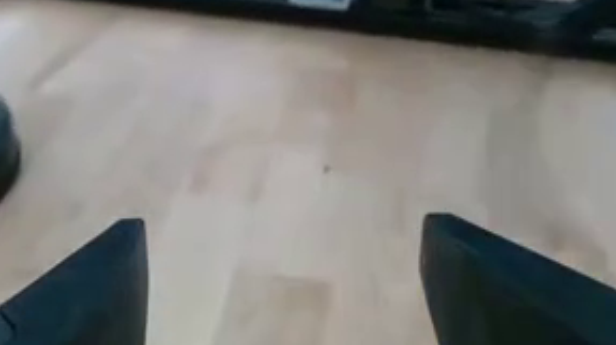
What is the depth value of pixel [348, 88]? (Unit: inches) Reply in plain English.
Roughly 20.0 in.
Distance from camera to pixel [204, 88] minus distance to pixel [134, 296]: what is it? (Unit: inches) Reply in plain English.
15.8 in farther.
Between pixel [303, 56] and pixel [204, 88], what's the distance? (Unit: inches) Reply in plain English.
It comes to 3.6 in.
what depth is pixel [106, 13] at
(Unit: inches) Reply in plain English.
It's about 22.7 in away.
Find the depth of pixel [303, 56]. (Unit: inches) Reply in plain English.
The camera is 21.4 in from pixel [303, 56].
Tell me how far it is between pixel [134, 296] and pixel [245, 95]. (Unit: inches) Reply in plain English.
About 16.0 in.
